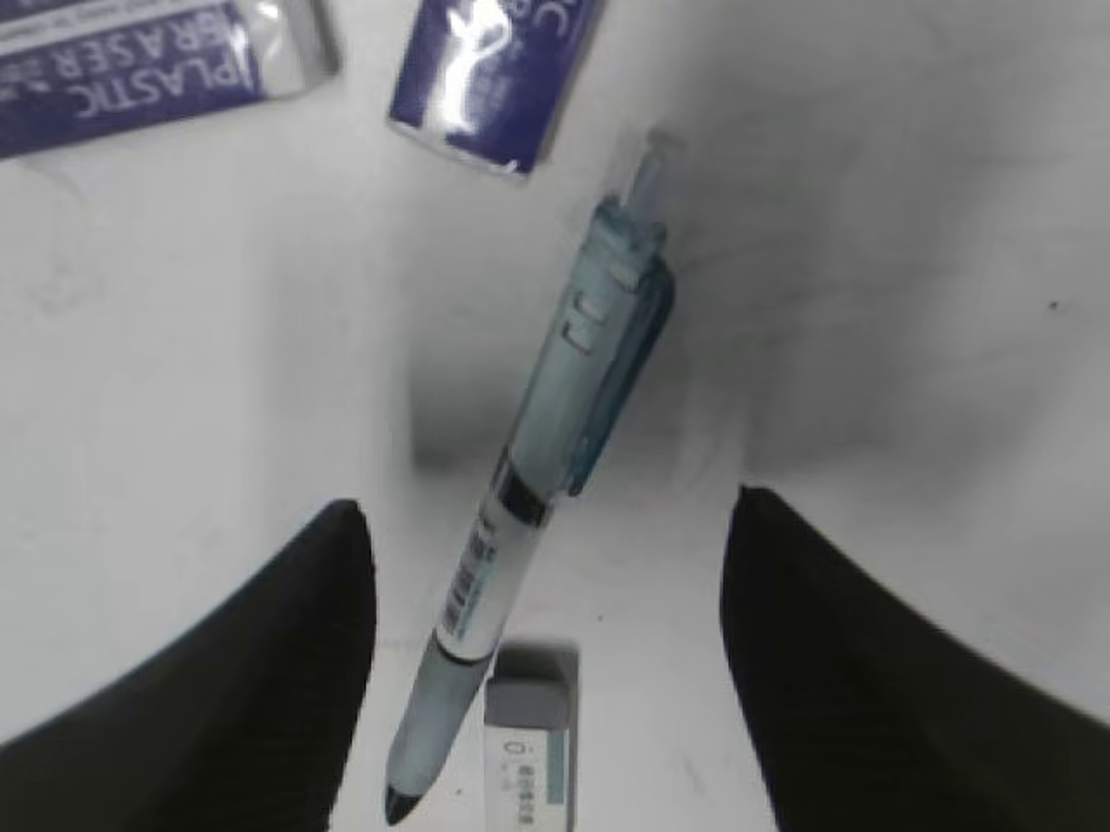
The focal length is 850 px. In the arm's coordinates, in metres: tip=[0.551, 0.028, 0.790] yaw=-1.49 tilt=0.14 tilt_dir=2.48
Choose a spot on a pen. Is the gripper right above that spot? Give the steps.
Pen: at (618, 299)
Going straight down, the gripper lands at: (556, 504)
Offset right in the image ≈ 0.009 m
Offset up in the image ≈ 0.033 m
Image right, in the arm's axes = (cos(yaw), sin(yaw)) = (cos(-1.49), sin(-1.49)) = (0.081, -0.997)
Image up, in the arm's axes = (-sin(yaw), cos(yaw)) = (0.997, 0.081)
Move = offset right × image right + offset up × image up = 0.009 × (0.081, -0.997) + 0.033 × (0.997, 0.081) = (0.034, -0.006) m
Goal = tip + move = (0.551, 0.028) + (0.034, -0.006) = (0.585, 0.022) m
Distance to move = √(0.034² + (-0.006)²) = 0.035 m
Lined up (within 0.02 m)? 0.035 ≥ 0.02, so no
